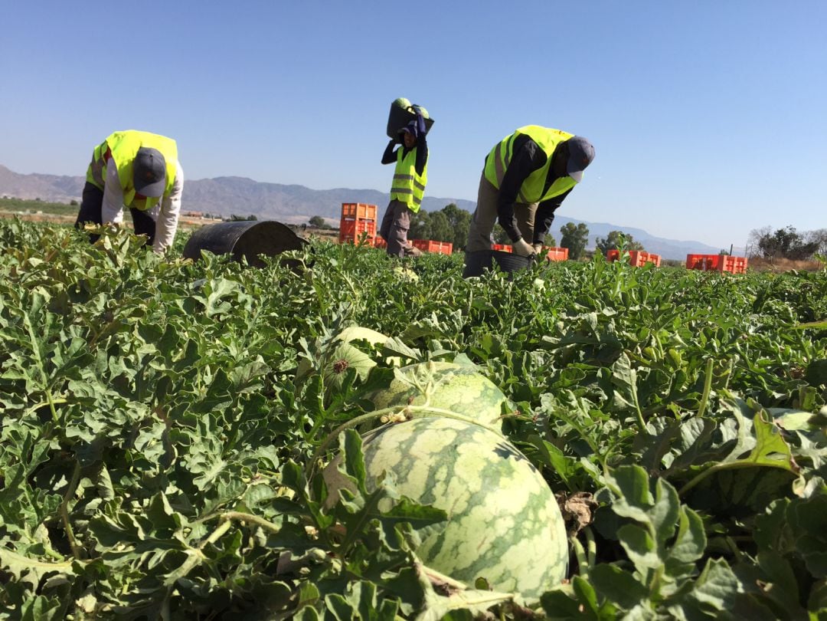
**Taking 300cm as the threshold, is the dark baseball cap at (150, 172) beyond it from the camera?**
Yes.

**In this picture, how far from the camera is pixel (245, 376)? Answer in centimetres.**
159.9

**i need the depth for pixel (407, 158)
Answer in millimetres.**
5314

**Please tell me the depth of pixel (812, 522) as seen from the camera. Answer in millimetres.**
1317

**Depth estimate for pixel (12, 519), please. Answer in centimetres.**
147.3

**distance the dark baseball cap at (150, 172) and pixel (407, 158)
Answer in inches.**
84.0

